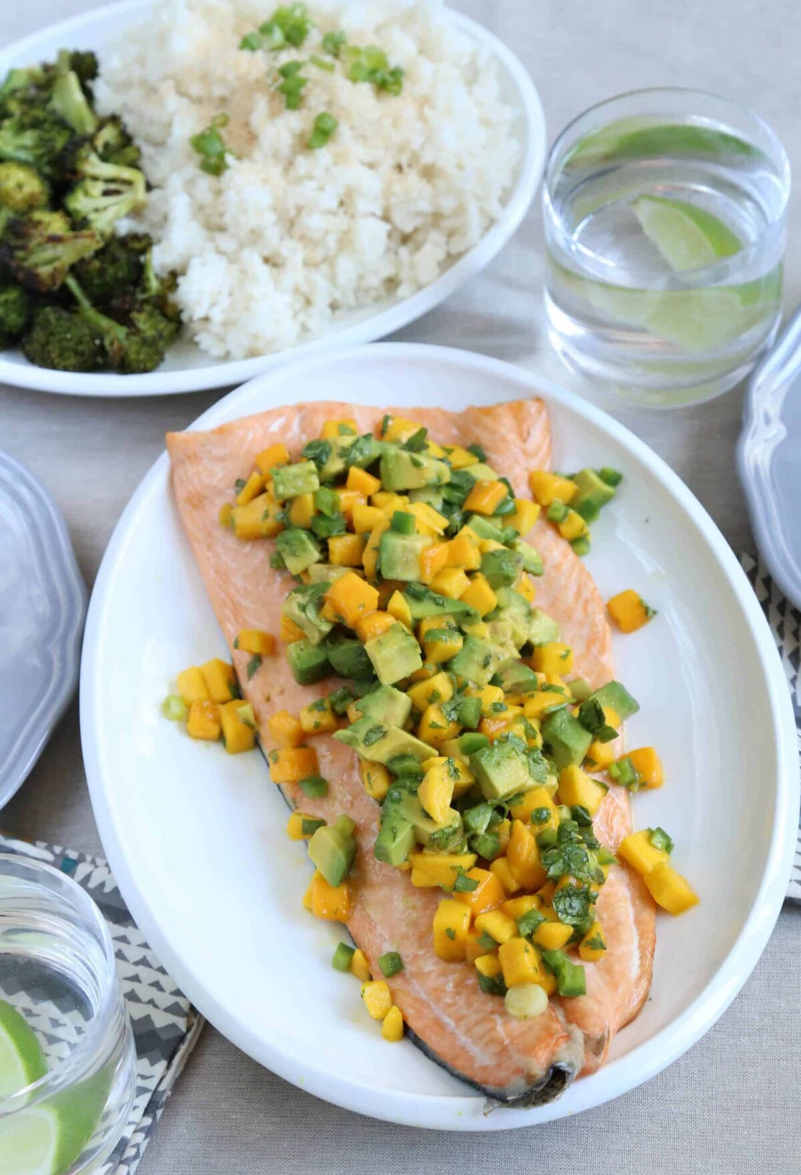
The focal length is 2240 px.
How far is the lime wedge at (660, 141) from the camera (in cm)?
81.1
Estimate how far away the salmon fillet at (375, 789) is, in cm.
70.0
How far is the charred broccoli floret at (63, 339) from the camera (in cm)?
80.0
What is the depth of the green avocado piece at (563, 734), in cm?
69.3
